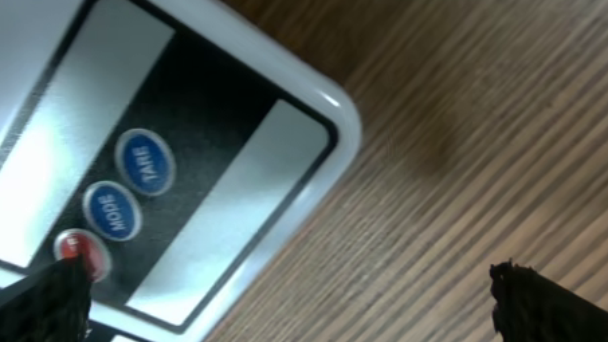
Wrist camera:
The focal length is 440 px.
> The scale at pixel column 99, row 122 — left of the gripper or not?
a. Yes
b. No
a. Yes
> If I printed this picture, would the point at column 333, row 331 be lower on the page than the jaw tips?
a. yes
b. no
a. yes
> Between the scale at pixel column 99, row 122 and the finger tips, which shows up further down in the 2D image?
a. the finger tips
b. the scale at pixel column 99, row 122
a. the finger tips
